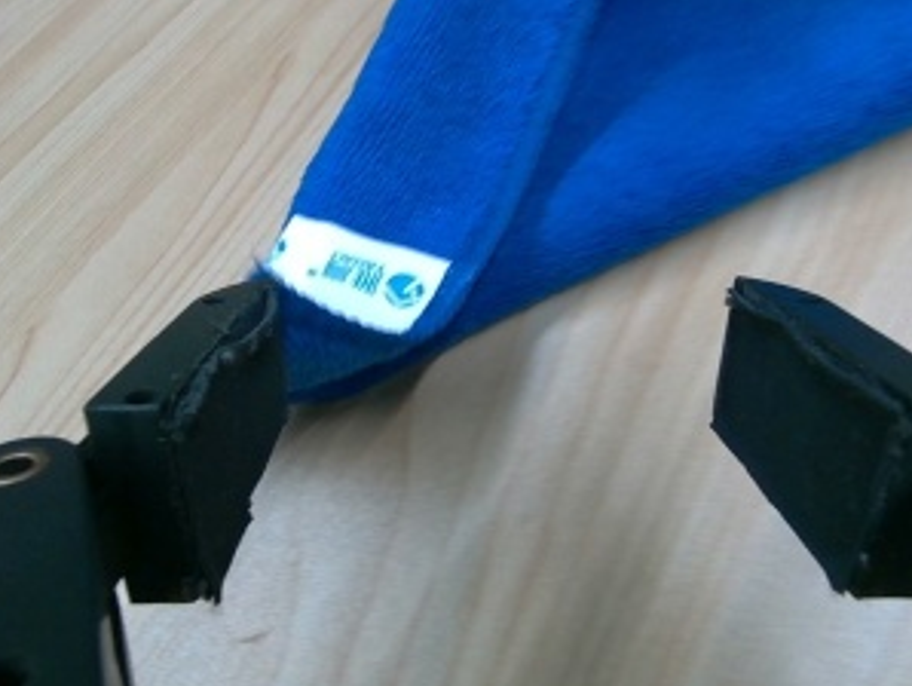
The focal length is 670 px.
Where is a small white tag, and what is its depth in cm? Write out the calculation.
Location: (365, 277)
Opposite edges: (274, 249), (430, 301)
Apparent size = √((430 − 274)² + (301 − 249)²) = 164 px
True size ≈ 3.4 cm
Distance from the camera = focal length × true size / apparent size = 670 × 3.4 / 164 = 13.9 cm
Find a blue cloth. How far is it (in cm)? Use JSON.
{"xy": [583, 105], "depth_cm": 16.6}
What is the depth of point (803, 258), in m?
0.154
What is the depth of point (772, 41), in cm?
16.8
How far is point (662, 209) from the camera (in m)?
0.153
